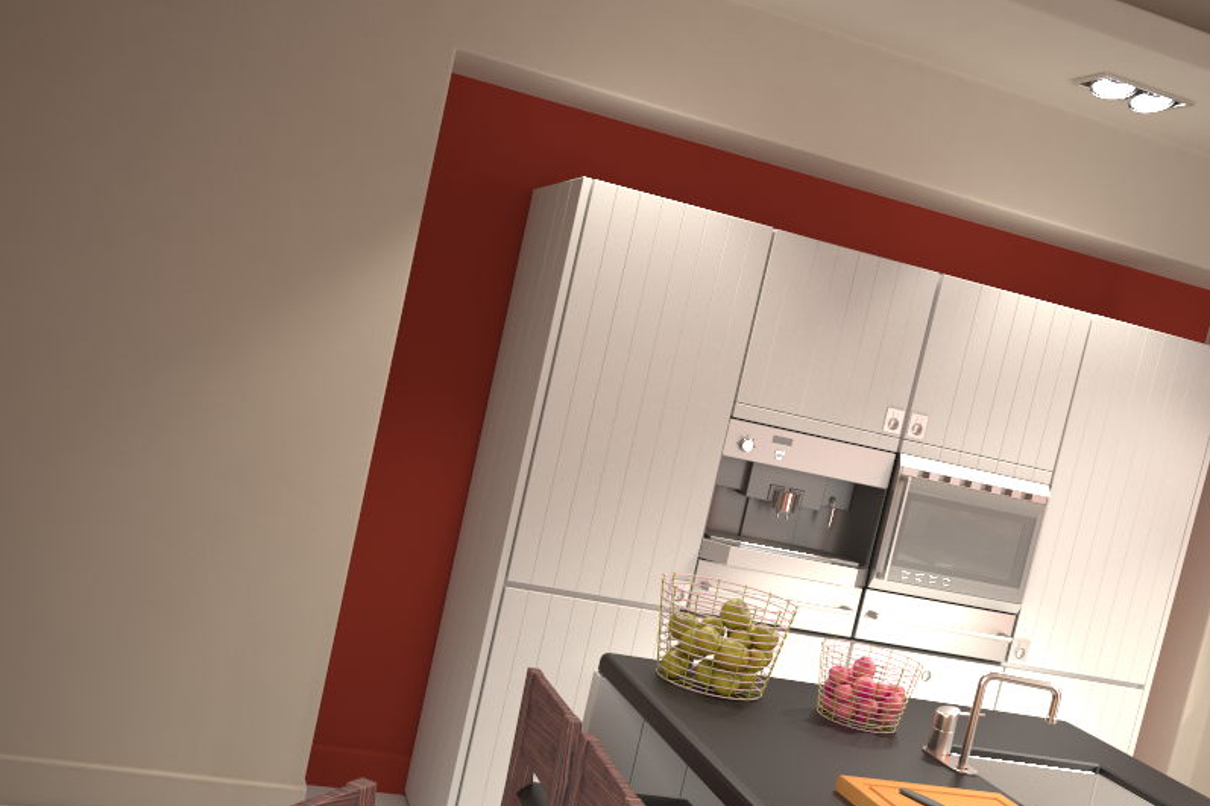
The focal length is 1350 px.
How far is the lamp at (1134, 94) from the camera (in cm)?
452.8
